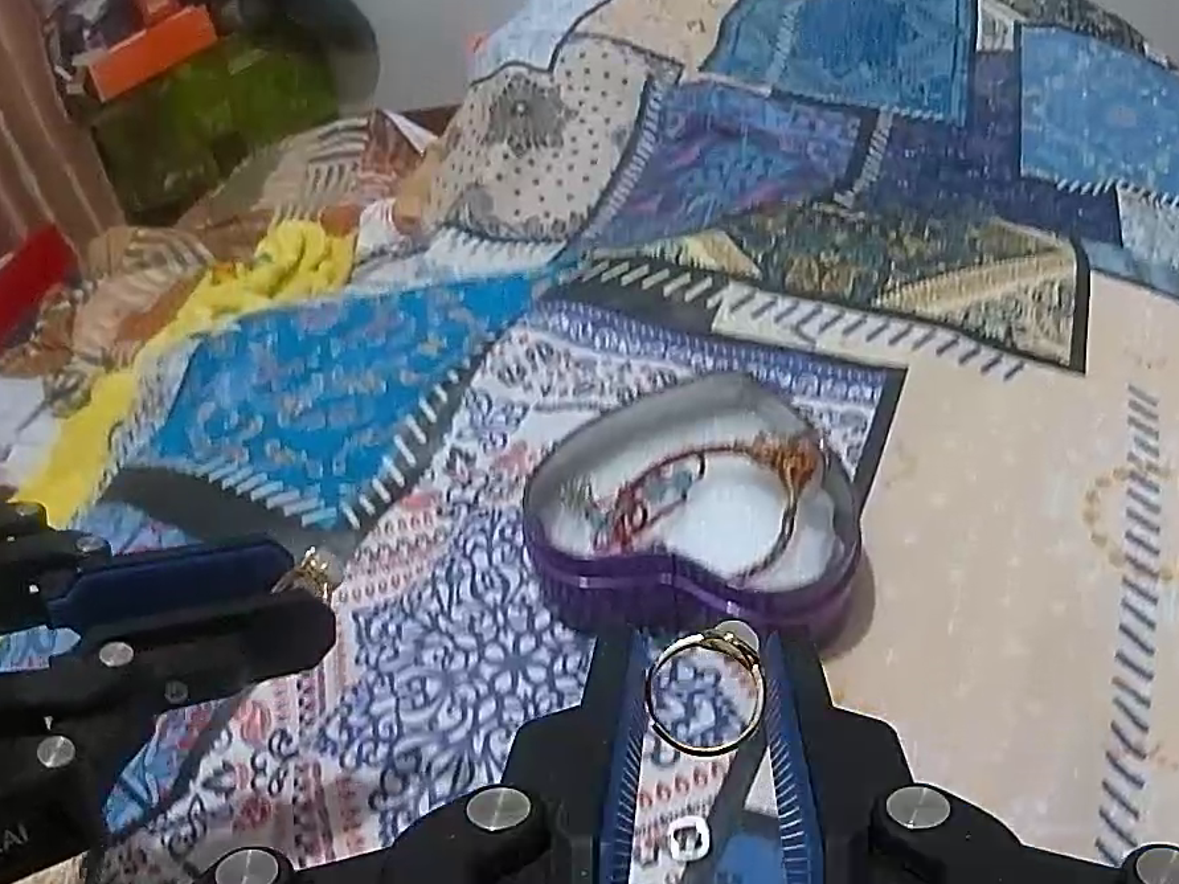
[request] Set the gripper width for the tin seen at (x=606, y=596): how wide is it? Use a full sentence.
[reply] The real-world width of the tin seen at (x=606, y=596) is close to 100 millimetres.
[request] distance from camera to the tin seen at (x=606, y=596)? Use a full sentence.
[reply] Measured from the camera, the tin seen at (x=606, y=596) is 233 millimetres away.
[request] Could you estimate how far the patterned patchwork bedspread seen at (x=1114, y=503) is from the camera? Use a full sentence.
[reply] The range from the camera to the patterned patchwork bedspread seen at (x=1114, y=503) is 265 millimetres.
[request] The tin seen at (x=606, y=596) and the patterned patchwork bedspread seen at (x=1114, y=503): distance? Use a full sentence.
[reply] A straight line from the tin seen at (x=606, y=596) to the patterned patchwork bedspread seen at (x=1114, y=503) would be 180 millimetres long.
